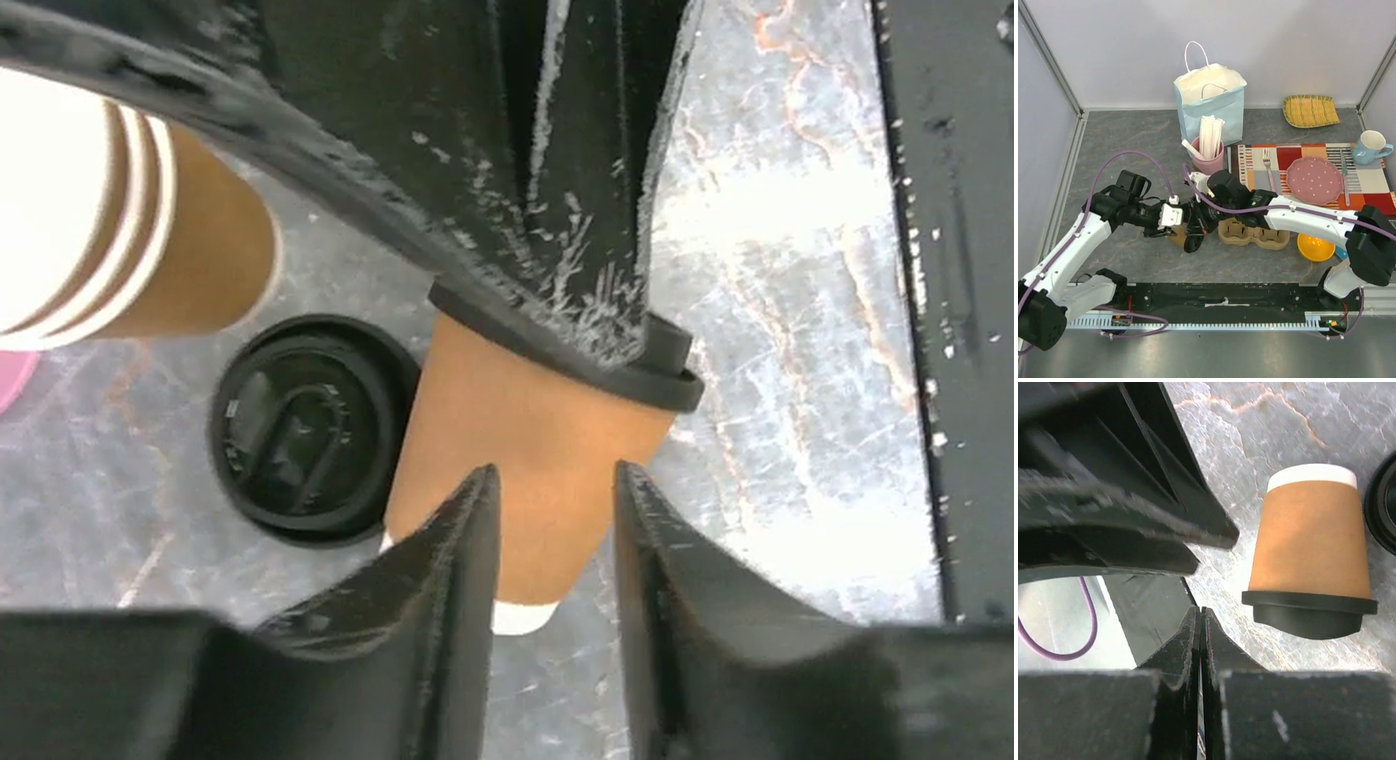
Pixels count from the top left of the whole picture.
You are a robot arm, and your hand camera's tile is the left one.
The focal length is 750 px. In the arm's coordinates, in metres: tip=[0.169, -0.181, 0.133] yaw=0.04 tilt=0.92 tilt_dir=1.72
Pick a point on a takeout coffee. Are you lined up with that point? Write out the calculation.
Takeout coffee: at (539, 444)
Where the gripper would land if it went straight down: (586, 464)
Offset right in the picture ~ -0.011 m
Offset up in the picture ~ 0.005 m
Picture right, in the arm's axes = (cos(yaw), sin(yaw)) = (cos(0.04), sin(0.04)) = (0.999, 0.040)
Picture up, in the arm's axes = (-sin(yaw), cos(yaw)) = (-0.040, 0.999)
Move = offset right * picture right + offset up * picture up = -0.011 * (0.999, 0.040) + 0.005 * (-0.040, 0.999) = (-0.011, 0.005) m
Target = tip + move = (0.169, -0.181) + (-0.011, 0.005) = (0.158, -0.176) m
Length of the move = sqrt((-0.011)**2 + 0.005**2) = 0.012 m
Lined up (within 0.02 m)? 0.012 < 0.02, so yes
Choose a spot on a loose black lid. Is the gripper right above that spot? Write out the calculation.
Loose black lid: at (311, 427)
Where the gripper would land if it went straight down: (586, 464)
Offset right in the picture ~ -0.107 m
Offset up in the picture ~ 0.008 m
Picture right, in the arm's axes = (cos(yaw), sin(yaw)) = (cos(0.04), sin(0.04)) = (0.999, 0.040)
Picture up, in the arm's axes = (-sin(yaw), cos(yaw)) = (-0.040, 0.999)
Move = offset right * picture right + offset up * picture up = -0.107 * (0.999, 0.040) + 0.008 * (-0.040, 0.999) = (-0.107, 0.004) m
Target = tip + move = (0.169, -0.181) + (-0.107, 0.004) = (0.062, -0.177) m
Length of the move = sqrt((-0.107)**2 + 0.004**2) = 0.107 m
Lined up (within 0.02 m)? 0.107 >= 0.02, so no
